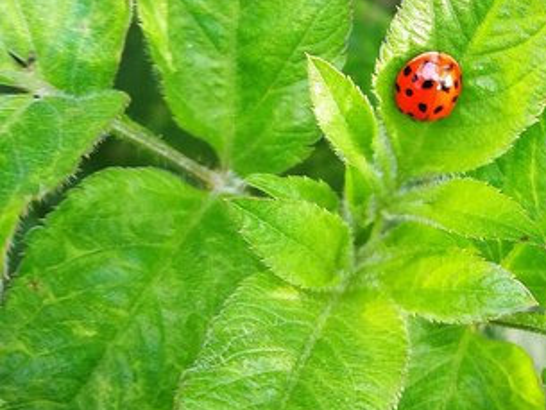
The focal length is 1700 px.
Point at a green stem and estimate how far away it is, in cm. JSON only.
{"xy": [167, 153], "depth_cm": 16.6}
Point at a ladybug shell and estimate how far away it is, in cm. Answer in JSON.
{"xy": [428, 86], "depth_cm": 15.4}
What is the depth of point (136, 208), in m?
0.159
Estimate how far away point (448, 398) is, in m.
0.156
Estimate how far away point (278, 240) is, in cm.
15.1
